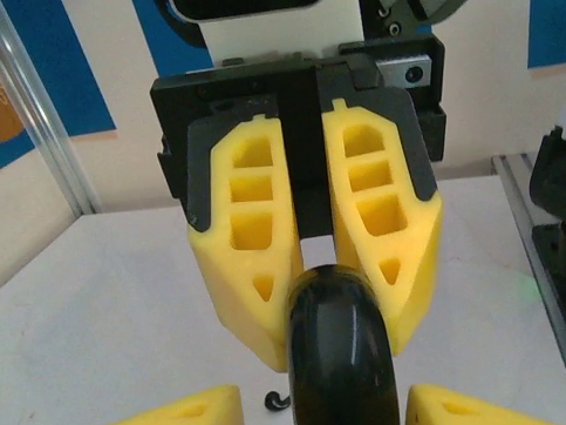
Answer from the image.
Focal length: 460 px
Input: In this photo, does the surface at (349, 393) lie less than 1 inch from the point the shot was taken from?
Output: no
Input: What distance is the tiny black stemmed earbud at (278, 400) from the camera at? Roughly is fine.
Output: 15 inches
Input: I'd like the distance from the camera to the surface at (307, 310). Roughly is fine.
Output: 3 inches
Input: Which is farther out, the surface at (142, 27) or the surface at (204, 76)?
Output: the surface at (142, 27)
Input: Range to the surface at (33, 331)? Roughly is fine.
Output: 22 inches
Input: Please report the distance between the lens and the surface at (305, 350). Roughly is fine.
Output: 3 inches
